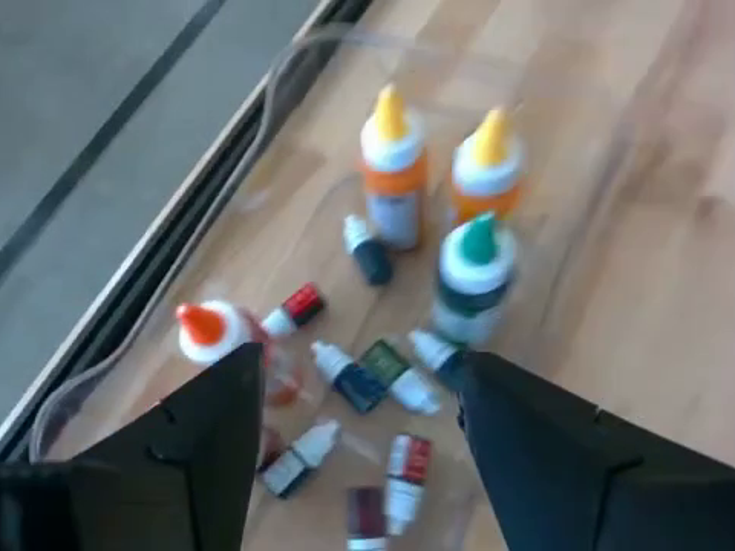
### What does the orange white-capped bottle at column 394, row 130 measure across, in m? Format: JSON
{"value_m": 0.033}

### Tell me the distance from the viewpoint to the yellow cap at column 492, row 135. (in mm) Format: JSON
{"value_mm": 215}

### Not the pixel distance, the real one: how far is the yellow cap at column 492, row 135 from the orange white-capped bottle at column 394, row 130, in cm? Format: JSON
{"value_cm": 4.3}

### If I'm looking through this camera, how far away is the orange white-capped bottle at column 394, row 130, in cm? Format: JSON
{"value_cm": 22.9}

